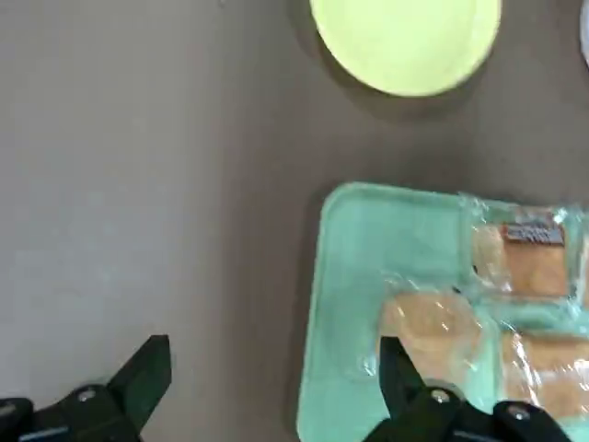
If the yellow plate @ (408,48) is your reference, is the green tray @ (379,229) up or down in this image?
1. up
2. down
Answer:
2.
Please indicate whether the gripper jaws are to the right or left of the green tray @ (379,229) in the image.
1. right
2. left
Answer:
2.
In this frame, does nudging the yellow plate @ (408,48) right put more distance between it and the gripper?
1. No
2. Yes
Answer:
2.
